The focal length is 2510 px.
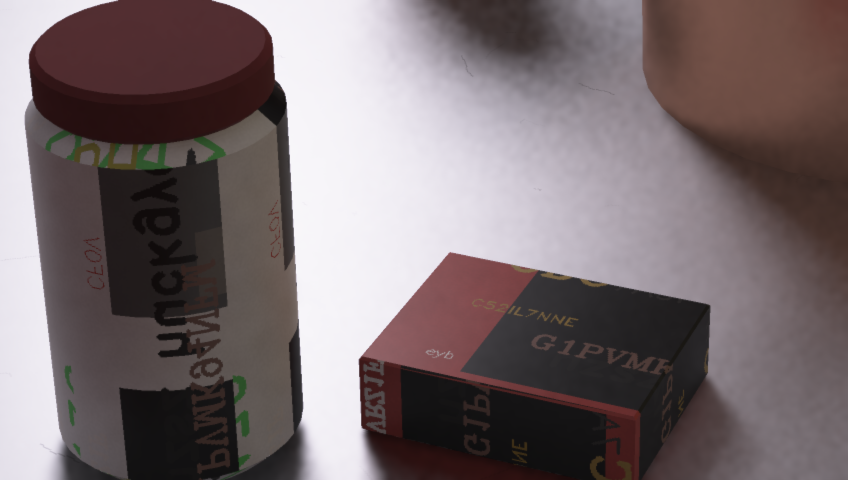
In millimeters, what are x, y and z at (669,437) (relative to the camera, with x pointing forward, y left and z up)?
(749, -73, -59)

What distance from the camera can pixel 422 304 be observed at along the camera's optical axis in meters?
0.77

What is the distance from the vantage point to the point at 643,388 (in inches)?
28.53

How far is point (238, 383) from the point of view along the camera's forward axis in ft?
2.34

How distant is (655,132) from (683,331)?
7.15 inches

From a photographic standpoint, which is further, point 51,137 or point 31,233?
point 31,233

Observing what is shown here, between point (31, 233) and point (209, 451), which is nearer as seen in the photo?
point (209, 451)

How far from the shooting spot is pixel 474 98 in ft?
3.11

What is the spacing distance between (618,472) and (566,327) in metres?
0.05

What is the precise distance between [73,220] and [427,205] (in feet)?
0.69

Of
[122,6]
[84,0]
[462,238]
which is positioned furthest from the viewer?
[84,0]

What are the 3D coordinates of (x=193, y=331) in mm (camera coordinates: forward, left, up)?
(700, 64, -26)

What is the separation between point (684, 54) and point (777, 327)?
14.4cm

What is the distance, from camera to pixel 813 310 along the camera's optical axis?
81.0cm

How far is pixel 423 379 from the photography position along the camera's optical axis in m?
0.74

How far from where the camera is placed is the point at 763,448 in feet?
2.44

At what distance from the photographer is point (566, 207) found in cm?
87.2
